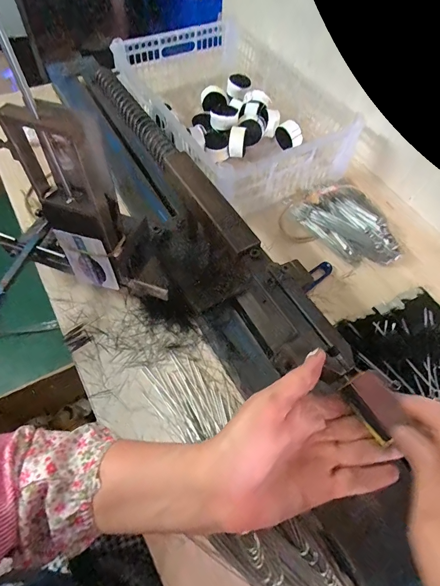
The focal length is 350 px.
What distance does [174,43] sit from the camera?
2.145 ft

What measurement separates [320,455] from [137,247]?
32.8 cm

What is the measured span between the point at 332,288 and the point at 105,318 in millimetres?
330

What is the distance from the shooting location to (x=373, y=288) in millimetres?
513

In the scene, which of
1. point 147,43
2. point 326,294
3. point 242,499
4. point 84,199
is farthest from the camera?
point 147,43

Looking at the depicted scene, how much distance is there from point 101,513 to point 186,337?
0.241 meters

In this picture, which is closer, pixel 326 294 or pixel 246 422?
pixel 246 422

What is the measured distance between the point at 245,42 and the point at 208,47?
0.080 metres

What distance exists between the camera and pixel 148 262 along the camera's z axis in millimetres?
464

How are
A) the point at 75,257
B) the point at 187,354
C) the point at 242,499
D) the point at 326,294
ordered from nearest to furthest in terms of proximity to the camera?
the point at 242,499 → the point at 75,257 → the point at 187,354 → the point at 326,294

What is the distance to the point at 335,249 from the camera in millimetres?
548

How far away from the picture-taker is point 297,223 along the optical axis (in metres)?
0.558

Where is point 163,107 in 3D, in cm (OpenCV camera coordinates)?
(-9.4, -31.2, 57.9)

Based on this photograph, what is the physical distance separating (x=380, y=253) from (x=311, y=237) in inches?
4.19

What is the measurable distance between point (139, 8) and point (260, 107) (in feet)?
5.158

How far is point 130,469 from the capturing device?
247mm

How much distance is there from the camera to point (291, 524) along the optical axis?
341 millimetres

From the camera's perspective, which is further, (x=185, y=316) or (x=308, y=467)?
(x=185, y=316)

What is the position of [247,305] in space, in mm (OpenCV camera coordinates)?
(35, 16, 435)

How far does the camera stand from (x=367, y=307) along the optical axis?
19.58 inches

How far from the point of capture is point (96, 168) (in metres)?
0.307

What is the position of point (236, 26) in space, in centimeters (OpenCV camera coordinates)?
(3.4, -54.1, 70.0)

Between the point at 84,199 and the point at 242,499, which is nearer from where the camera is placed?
the point at 242,499
